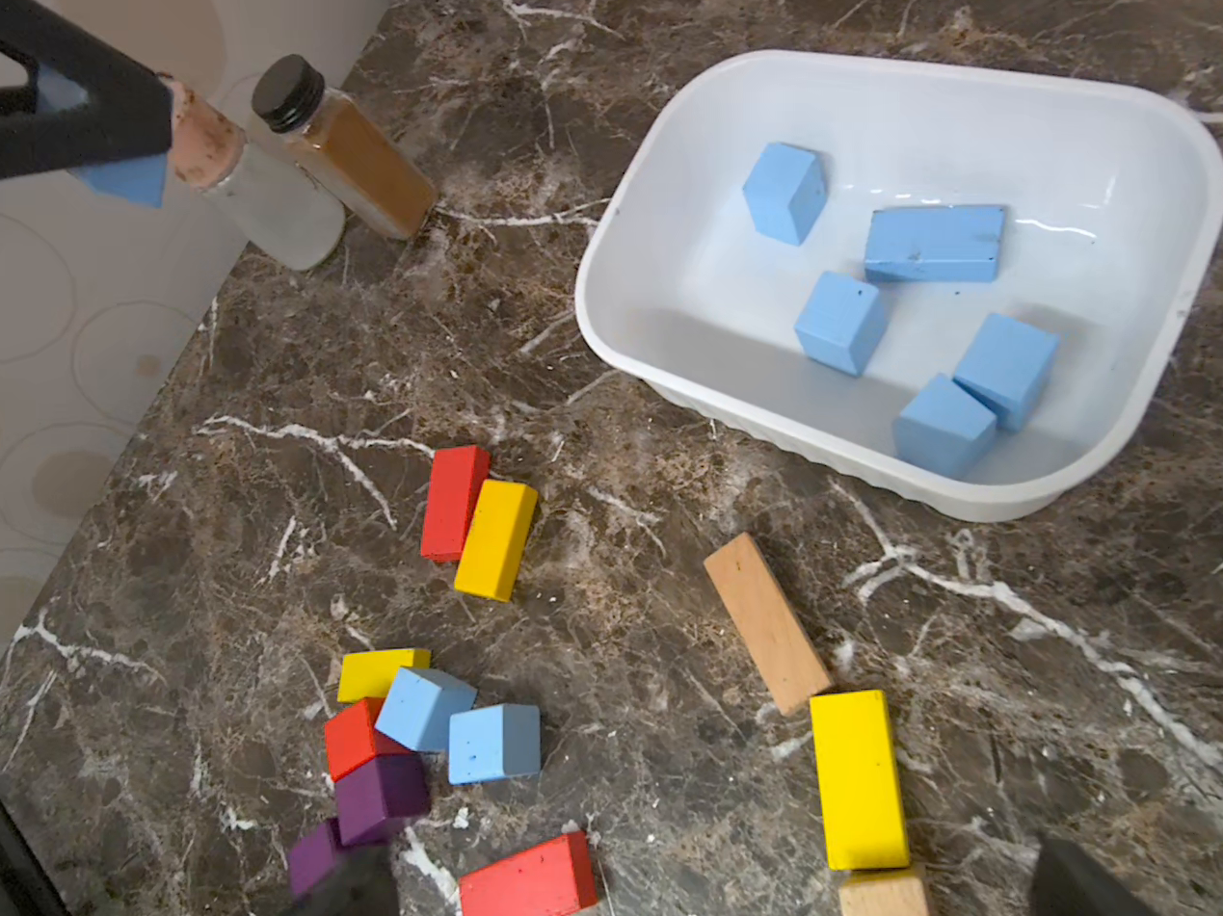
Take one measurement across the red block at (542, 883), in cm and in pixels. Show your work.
True size ≈ 6.4 cm
Endpoints: (463, 914), (591, 865)
Apparent size = √((591 − 463)² + (914 − 865)²) = 137 px
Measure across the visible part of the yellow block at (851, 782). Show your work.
True size ≈ 3.0 cm
Endpoints: (820, 786), (896, 777)
Apparent size = √((896 − 820)² + (786 − 777)²) = 77 px
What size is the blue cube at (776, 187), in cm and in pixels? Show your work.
True size ≈ 4.1 cm
Endpoints: (749, 174), (821, 210)
Apparent size = √((821 − 749)² + (210 − 174)²) = 80 px
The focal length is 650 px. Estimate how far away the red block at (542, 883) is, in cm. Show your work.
Depth = focal length × true size ÷ apparent size = 650 × 6.4 ÷ 137 = 30.4 cm
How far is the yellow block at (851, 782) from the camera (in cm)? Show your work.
Depth = focal length × true size ÷ apparent size = 650 × 3.0 ÷ 77 = 25.3 cm
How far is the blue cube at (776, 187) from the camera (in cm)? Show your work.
Depth = focal length × true size ÷ apparent size = 650 × 4.1 ÷ 80 = 33.3 cm
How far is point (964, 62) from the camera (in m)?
0.350
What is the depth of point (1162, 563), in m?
0.252
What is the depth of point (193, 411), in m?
0.502
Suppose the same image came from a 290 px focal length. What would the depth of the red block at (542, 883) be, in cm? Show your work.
Depth = focal length × true size ÷ apparent size = 290 × 6.4 ÷ 137 = 13.5 cm
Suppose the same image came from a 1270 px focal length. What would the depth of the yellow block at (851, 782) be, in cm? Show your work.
Depth = focal length × true size ÷ apparent size = 1270 × 3.0 ÷ 77 = 49.5 cm
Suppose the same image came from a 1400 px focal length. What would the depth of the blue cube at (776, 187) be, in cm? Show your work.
Depth = focal length × true size ÷ apparent size = 1400 × 4.1 ÷ 80 = 71.7 cm
